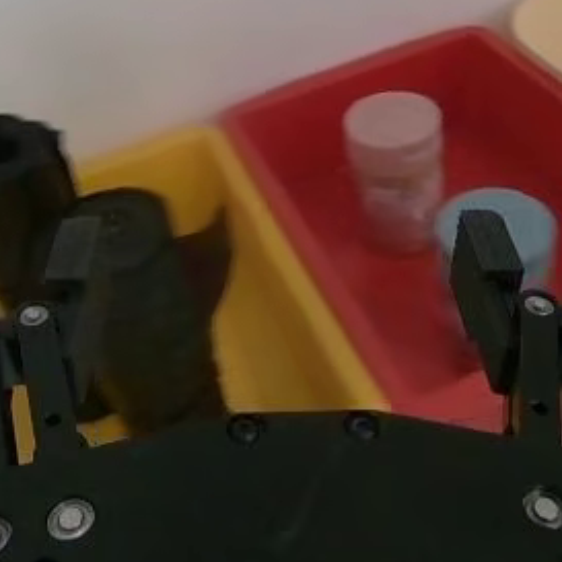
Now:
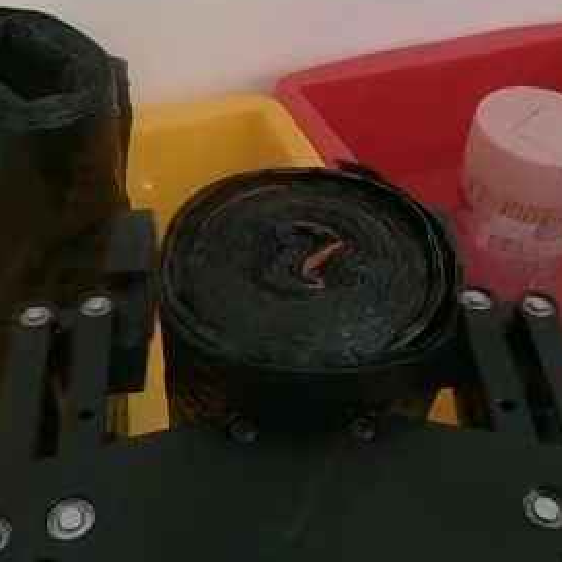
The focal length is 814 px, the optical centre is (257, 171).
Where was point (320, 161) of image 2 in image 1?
[251, 171]
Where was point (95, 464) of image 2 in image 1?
on the gripper
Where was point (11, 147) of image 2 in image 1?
out of view
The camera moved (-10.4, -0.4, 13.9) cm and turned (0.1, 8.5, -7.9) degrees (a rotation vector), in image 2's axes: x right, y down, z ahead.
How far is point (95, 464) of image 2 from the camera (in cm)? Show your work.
Match in image 1: it moves with the camera, so can't triangulate
Depth ≈ 12.1 cm
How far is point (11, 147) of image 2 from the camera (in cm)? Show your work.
Match in image 1: out of view, so can't triangulate
Depth ≈ 17.3 cm
